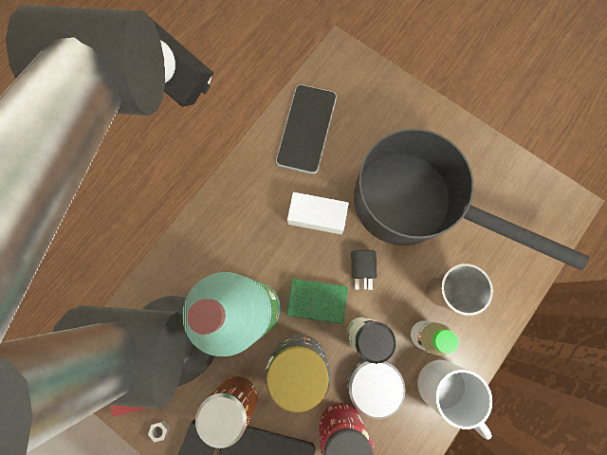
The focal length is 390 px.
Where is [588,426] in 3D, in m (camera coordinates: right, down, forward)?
(0.500, 0.348, 0.688)

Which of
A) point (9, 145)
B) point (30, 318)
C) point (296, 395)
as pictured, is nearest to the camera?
point (9, 145)

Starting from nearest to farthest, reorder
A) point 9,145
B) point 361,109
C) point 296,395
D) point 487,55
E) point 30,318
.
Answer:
1. point 9,145
2. point 296,395
3. point 361,109
4. point 30,318
5. point 487,55

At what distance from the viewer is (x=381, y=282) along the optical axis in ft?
2.14

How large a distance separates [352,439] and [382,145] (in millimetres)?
422

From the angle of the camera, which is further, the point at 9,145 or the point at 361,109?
the point at 361,109

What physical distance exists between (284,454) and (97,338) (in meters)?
0.38

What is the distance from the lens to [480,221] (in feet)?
1.87

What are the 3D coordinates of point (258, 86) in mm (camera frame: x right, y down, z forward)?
(-175, -547, 1523)

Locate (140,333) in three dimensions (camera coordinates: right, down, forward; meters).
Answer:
(-0.170, 0.110, 0.410)

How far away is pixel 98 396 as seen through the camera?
0.33m

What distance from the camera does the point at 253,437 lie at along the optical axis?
60.3 centimetres

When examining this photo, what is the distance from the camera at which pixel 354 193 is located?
670 millimetres

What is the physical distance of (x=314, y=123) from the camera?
2.279 feet

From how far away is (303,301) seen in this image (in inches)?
24.48

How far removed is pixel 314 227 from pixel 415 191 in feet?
0.62

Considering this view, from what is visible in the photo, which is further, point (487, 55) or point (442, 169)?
point (487, 55)

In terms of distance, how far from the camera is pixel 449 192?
668mm

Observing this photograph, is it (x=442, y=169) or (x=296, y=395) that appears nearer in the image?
(x=296, y=395)

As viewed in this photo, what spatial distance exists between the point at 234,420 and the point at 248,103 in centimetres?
124.8

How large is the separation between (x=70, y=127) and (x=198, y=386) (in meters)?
0.46

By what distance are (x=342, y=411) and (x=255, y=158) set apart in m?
0.43

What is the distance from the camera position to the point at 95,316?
428mm
